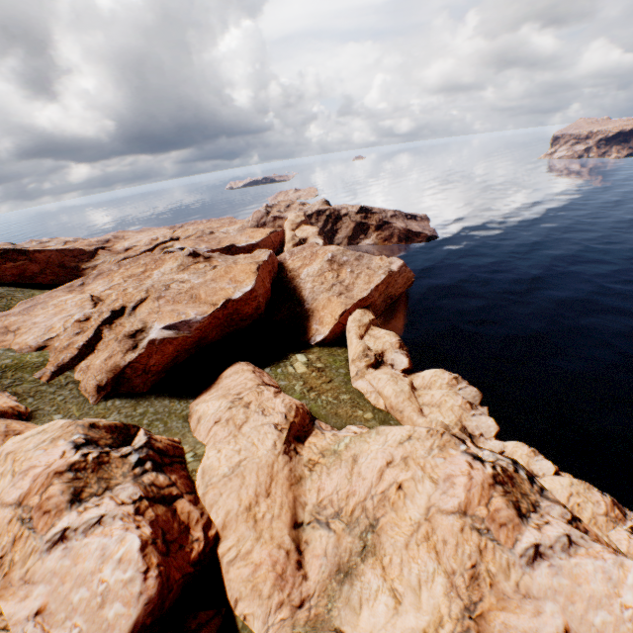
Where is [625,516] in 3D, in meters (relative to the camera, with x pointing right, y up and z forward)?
(21.04, -13.64, 21.55)

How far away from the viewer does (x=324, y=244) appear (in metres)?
78.0

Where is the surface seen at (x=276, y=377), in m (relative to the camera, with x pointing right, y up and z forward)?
(-4.89, -7.43, 38.66)

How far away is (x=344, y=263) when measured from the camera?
5841cm

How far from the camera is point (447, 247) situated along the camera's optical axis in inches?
3068

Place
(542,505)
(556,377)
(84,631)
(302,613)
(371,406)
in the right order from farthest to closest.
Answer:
(556,377), (371,406), (542,505), (302,613), (84,631)

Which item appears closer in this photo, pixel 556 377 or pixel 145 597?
pixel 145 597

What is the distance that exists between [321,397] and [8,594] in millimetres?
25856

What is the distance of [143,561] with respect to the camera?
15.6 m

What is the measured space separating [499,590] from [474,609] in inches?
69.1

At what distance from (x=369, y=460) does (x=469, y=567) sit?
761cm

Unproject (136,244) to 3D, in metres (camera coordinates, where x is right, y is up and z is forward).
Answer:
(-45.23, 18.07, 79.75)

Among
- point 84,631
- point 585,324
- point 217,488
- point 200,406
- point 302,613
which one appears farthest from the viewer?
point 585,324

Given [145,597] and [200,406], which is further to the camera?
[200,406]

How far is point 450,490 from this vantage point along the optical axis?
19047 millimetres

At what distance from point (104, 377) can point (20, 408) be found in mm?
6862

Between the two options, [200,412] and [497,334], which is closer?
[200,412]

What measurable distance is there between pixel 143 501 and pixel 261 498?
7.18m

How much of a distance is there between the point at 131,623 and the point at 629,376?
5026cm

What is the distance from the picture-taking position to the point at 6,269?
58.2 metres

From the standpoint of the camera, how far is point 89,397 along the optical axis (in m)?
32.5

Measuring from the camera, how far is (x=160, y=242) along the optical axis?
76.8 m

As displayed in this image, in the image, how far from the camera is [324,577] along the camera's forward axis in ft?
60.4
